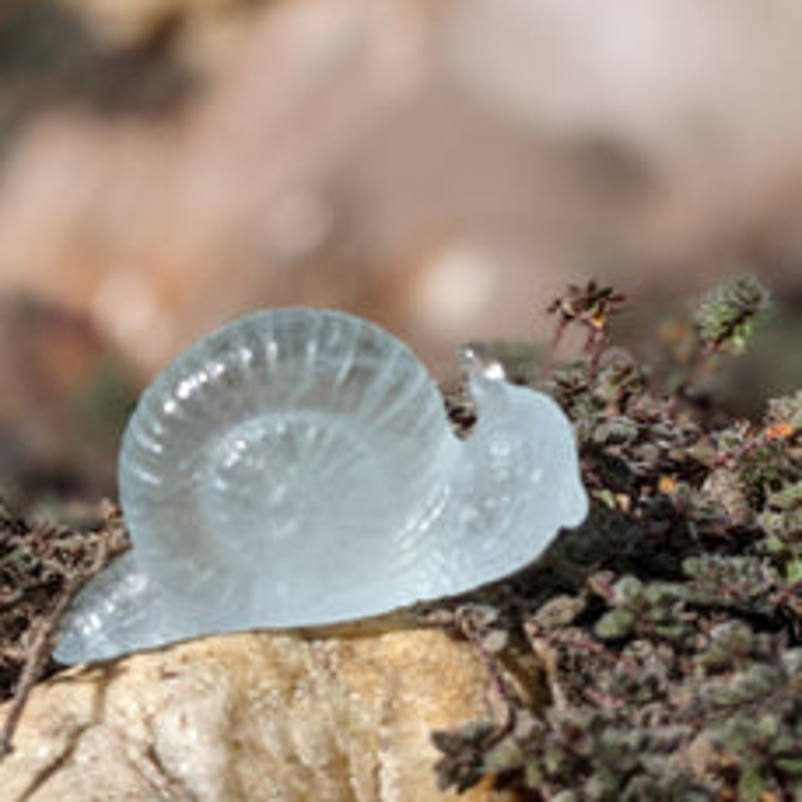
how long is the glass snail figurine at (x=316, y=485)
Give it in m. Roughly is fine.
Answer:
0.05
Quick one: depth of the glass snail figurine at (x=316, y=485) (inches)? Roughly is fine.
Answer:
12
